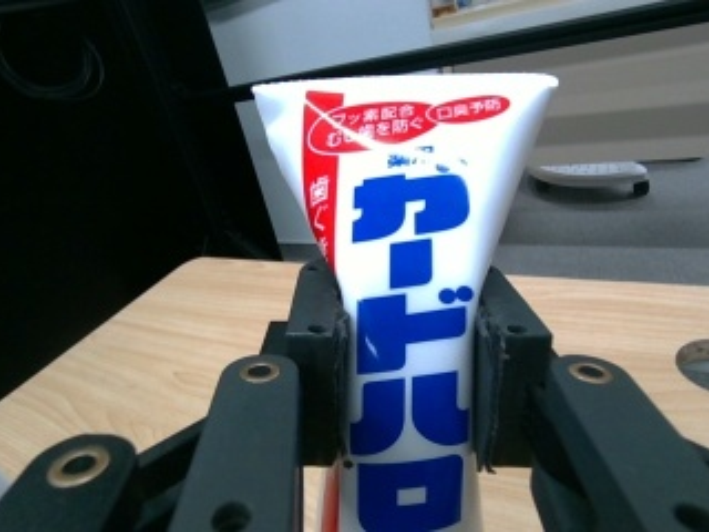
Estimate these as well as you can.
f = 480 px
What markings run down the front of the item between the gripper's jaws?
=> Large, bold blue Japanese characters run down its front.
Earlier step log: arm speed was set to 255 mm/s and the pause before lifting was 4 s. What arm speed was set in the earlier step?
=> 255 mm/s
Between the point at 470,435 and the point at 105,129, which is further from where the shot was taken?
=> point at 105,129
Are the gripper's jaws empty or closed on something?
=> Closed on something
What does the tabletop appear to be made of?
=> Wood or wood-effect laminate
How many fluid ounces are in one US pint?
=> 16 fluid ounces
